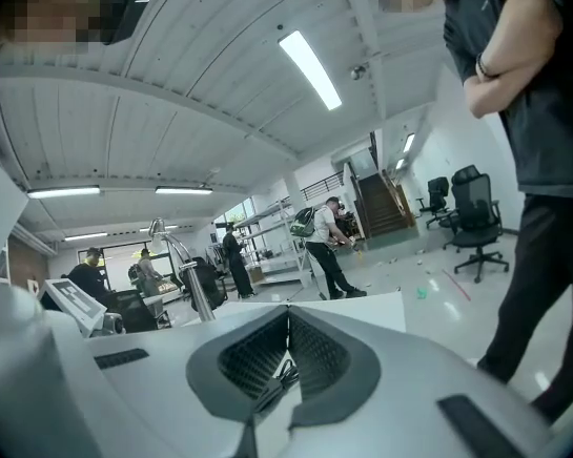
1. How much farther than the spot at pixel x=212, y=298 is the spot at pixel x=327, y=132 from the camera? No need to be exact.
0.7 m.
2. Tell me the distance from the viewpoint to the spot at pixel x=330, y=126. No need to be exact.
2.6 m.
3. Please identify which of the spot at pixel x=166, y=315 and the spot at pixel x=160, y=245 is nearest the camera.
The spot at pixel x=160, y=245.
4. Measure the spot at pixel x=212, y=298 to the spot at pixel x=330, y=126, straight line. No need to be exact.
3.5 m.
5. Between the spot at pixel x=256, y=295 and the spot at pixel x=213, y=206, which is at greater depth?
The spot at pixel x=213, y=206.
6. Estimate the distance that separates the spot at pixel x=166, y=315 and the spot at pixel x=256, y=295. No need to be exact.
2.0 m.
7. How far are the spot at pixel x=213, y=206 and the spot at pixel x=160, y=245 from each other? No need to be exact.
4.3 m.
